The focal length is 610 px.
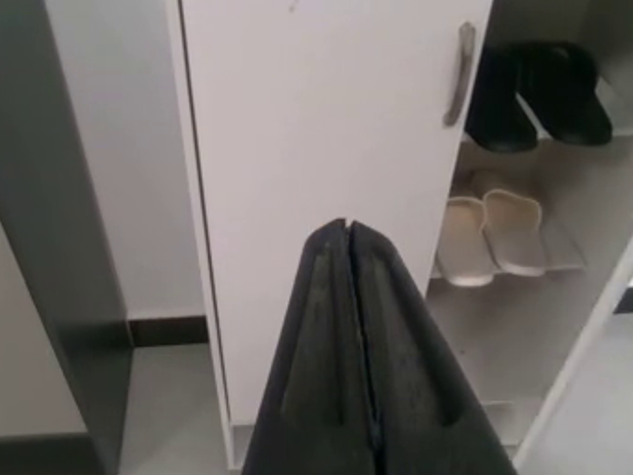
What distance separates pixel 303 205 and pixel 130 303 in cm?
54.4

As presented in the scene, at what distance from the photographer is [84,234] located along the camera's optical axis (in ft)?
2.543

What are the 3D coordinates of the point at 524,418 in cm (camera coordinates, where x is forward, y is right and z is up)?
(89.3, 30.0, -26.4)

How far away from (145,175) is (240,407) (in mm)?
335

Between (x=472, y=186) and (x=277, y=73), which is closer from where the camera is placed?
(x=277, y=73)

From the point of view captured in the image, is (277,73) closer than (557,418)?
Yes

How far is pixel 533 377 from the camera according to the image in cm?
88.6

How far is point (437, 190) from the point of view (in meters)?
0.576

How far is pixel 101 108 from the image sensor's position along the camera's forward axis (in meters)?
0.764

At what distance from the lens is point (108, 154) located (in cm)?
80.9

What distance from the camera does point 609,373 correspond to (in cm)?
104.2

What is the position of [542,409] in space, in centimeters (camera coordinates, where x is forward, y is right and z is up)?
(85.9, 31.5, -24.1)

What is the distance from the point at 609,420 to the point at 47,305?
0.858 m

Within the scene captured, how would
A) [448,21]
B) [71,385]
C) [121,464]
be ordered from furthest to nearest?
[121,464] > [71,385] > [448,21]

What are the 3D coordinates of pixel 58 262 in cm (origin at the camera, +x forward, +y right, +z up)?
(66.5, -28.5, -2.8)

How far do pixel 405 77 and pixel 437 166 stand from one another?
0.098 metres

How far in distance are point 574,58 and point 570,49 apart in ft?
0.054

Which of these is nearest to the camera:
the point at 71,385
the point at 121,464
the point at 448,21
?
the point at 448,21

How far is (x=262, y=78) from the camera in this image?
0.473 metres

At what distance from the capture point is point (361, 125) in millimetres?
515

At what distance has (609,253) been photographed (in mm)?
694

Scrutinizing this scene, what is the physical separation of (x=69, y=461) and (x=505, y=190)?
2.276 ft

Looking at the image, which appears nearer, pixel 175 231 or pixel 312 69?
pixel 312 69
